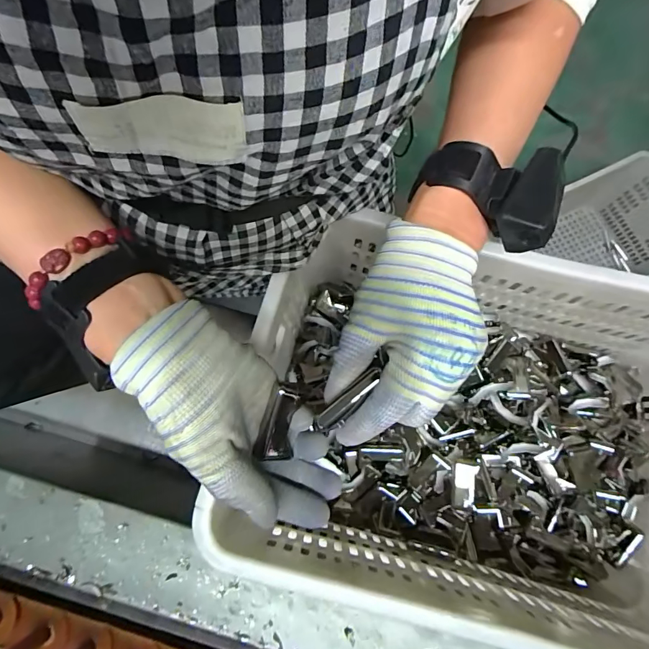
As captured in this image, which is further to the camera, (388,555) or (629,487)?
(629,487)

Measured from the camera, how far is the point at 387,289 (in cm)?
25.4

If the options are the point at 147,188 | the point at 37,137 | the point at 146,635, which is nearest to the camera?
the point at 37,137

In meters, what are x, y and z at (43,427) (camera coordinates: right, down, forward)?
(-0.448, 0.164, 0.638)

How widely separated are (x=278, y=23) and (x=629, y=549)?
689mm

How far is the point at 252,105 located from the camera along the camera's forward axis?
6.18 inches

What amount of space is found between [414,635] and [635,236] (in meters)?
1.404

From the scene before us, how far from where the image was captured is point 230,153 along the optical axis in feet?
0.574

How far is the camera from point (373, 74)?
6.19 inches

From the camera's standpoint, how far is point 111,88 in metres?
0.145

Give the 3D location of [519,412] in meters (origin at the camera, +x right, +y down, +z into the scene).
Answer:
(0.248, 0.112, 0.509)

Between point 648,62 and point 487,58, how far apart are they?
76.64 inches

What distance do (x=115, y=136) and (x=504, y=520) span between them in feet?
1.860

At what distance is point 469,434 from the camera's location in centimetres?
51.1

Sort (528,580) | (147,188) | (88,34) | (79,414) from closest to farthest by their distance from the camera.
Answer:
(88,34)
(147,188)
(528,580)
(79,414)

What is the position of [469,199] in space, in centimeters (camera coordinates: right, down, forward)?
(9.4, -8.1, 25.9)

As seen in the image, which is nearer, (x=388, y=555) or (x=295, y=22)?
(x=295, y=22)

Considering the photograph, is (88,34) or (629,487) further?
(629,487)

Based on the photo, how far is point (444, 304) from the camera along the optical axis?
0.777 feet

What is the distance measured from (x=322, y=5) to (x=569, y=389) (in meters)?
0.586

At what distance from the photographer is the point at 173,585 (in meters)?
0.426

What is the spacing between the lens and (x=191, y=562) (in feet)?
1.410

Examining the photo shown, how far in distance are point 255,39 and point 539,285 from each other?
38.5cm
